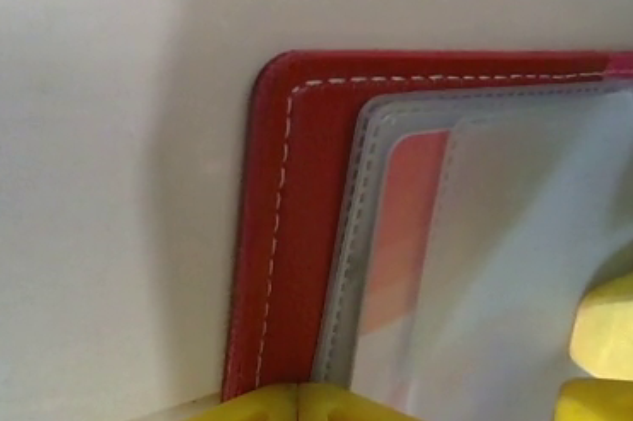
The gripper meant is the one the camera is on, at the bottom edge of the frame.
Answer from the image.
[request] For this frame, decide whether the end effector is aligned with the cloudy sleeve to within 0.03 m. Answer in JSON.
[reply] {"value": false}
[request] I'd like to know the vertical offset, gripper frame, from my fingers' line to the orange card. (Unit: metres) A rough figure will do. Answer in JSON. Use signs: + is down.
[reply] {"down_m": -0.03}
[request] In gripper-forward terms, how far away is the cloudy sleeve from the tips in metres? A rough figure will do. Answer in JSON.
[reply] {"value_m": 0.02}
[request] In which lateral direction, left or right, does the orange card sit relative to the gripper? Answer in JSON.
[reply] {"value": "right"}
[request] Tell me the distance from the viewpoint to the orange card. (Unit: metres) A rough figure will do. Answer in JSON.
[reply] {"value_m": 0.09}
